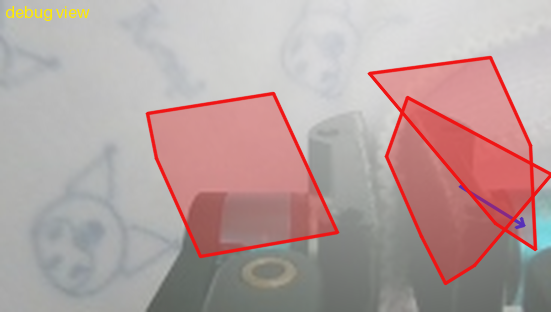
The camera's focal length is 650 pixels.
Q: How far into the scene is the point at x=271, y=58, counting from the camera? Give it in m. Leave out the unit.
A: 0.138
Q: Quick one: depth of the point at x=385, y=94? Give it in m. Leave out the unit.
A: 0.112
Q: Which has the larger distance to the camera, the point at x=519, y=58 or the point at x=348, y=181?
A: point at x=519, y=58
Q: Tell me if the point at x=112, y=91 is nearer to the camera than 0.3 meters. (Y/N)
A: Y
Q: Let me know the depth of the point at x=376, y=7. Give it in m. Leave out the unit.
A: 0.128
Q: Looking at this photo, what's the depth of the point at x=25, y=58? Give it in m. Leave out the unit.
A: 0.148
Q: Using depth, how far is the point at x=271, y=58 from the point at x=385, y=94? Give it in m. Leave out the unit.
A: 0.034
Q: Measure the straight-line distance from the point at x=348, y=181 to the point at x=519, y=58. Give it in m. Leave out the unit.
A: 0.045
